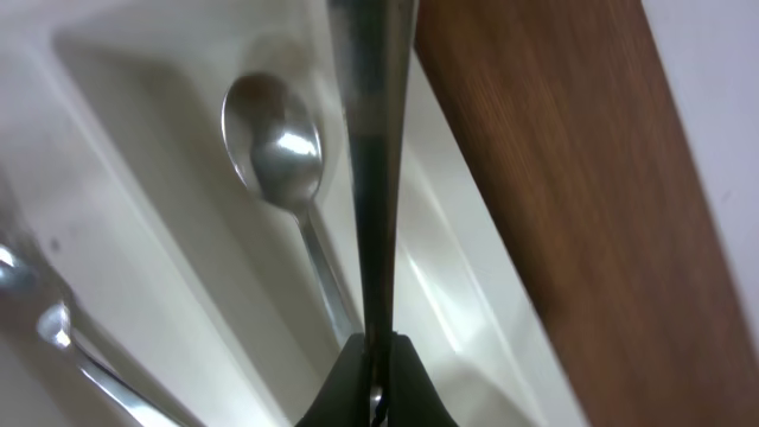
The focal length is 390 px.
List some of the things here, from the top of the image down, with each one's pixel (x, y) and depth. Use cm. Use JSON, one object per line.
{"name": "silver metal spoon", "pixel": [273, 145], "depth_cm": 19.2}
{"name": "white plastic tray", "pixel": [112, 152], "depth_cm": 16.8}
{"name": "silver metal spoon", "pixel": [30, 290], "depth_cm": 17.3}

